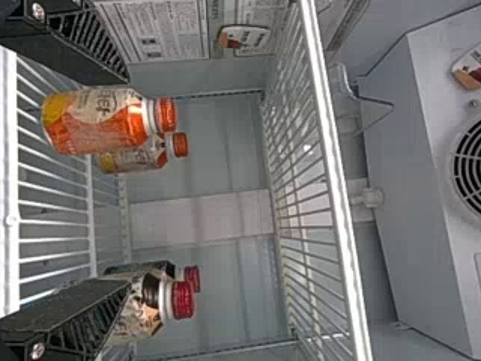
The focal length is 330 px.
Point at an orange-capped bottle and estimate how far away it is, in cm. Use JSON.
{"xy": [98, 121], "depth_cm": 32.4}
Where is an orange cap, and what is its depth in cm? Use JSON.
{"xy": [166, 106], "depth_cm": 35.2}
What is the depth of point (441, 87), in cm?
46.2
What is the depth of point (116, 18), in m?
0.38
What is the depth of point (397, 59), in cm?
51.7
